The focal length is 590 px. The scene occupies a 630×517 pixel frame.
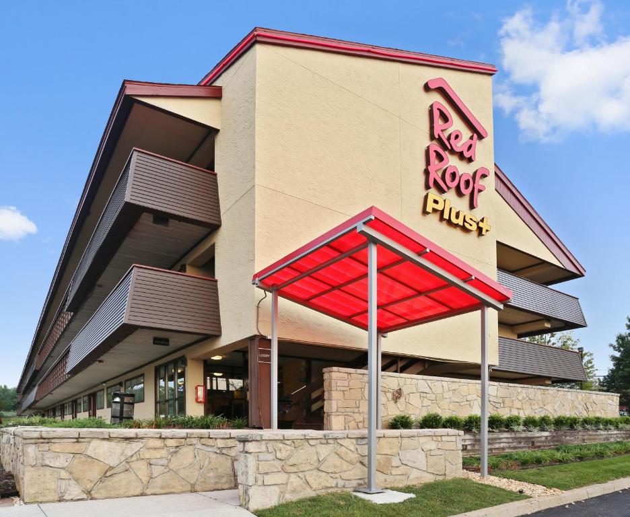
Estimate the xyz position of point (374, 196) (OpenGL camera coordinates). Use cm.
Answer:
(176, 184, -1734)

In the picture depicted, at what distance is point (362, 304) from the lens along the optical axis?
13.5m

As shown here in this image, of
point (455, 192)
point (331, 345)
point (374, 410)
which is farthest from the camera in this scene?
point (455, 192)

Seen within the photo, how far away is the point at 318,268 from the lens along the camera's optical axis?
11.6 meters

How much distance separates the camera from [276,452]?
29.4 feet

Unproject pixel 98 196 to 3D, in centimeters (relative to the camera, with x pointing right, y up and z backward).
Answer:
(-847, 241, -2295)

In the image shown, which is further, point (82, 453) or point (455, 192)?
point (455, 192)

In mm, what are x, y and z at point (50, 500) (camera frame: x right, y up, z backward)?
(-4154, -3805, -9227)

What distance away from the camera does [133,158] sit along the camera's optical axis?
15.4 meters

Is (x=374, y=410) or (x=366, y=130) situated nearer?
(x=374, y=410)

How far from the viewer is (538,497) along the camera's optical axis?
1021cm

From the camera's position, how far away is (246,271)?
1427 cm

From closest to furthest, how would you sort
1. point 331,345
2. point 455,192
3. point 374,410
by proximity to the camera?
point 374,410 → point 331,345 → point 455,192

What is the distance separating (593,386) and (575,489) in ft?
150

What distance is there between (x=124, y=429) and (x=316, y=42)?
37.5 ft

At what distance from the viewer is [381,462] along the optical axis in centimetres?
1026

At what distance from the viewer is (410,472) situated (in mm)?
10594

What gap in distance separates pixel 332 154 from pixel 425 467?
8.85 metres

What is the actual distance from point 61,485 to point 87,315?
20.6 meters

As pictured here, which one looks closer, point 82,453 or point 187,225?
point 82,453

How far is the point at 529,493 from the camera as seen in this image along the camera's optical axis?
10.5 meters

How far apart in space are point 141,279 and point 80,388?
873 inches

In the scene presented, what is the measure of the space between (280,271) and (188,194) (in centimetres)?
505
